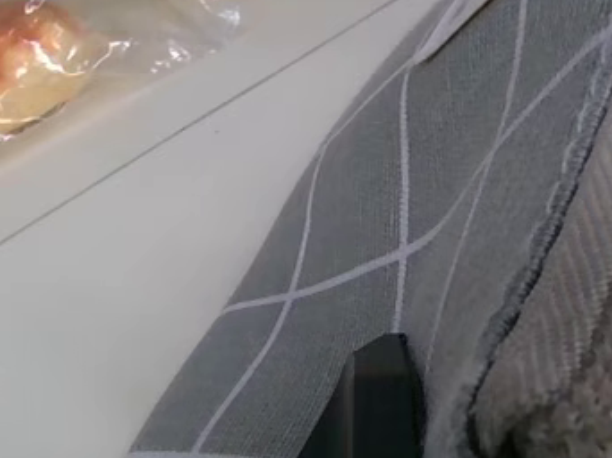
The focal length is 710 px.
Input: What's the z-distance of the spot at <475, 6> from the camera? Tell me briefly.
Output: Roughly 13.4 centimeters.
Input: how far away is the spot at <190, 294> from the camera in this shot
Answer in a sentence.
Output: It's roughly 18.4 centimeters from the lens.
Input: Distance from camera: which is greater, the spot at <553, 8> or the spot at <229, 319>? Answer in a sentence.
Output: The spot at <229, 319> is further.
